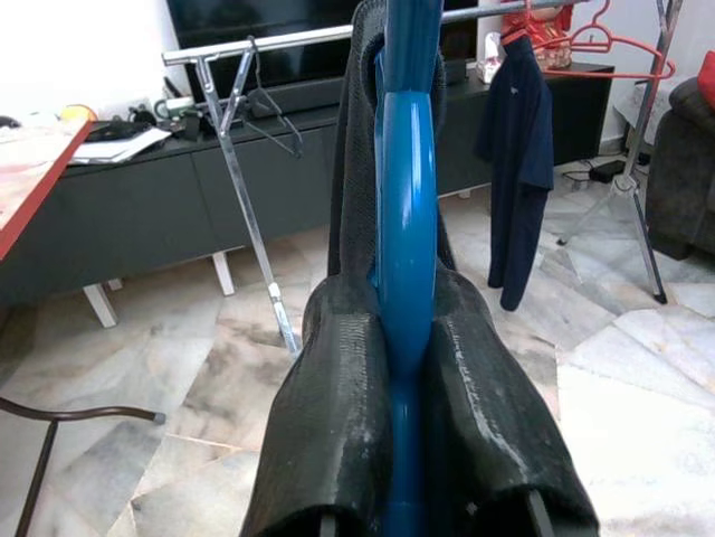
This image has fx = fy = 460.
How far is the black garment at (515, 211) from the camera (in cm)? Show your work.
True span ≈ 60.6 cm
Opposite edges: (515, 41), (515, 309)
Span in the image = 309 − 41 = 268 px
Distance = focal length × true span / span in the image = 460 × 60.6 / 268 = 104.0 cm
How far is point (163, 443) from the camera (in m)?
1.001
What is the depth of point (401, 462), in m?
0.069
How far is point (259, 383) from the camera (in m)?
1.122
